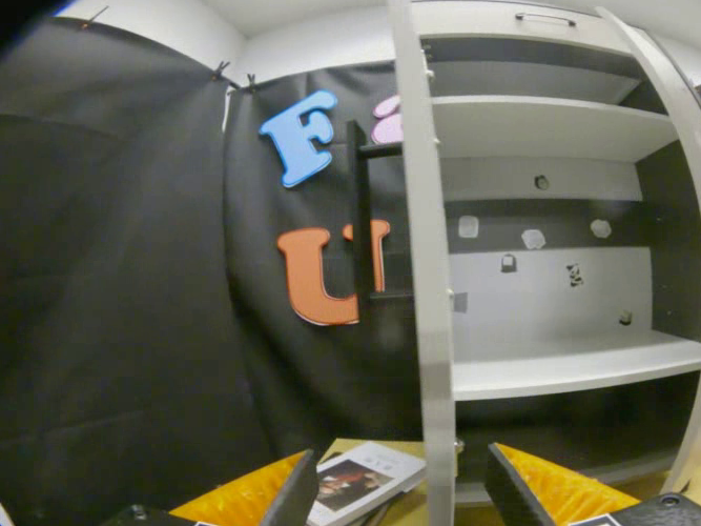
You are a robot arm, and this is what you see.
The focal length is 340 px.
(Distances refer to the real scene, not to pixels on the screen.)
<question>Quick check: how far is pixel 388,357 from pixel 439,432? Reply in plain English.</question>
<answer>About 81.8 centimeters.</answer>
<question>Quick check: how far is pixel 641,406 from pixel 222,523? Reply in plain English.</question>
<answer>About 77.8 centimeters.</answer>
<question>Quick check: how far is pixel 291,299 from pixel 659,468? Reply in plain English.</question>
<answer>About 101.2 centimeters.</answer>
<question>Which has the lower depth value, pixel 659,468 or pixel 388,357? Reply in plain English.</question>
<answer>Pretty sure it's pixel 659,468.</answer>
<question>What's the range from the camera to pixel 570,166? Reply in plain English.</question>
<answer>Maybe 58.2 centimeters.</answer>
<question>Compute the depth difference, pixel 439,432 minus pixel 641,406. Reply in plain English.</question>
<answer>Looks like -30.3 centimeters.</answer>
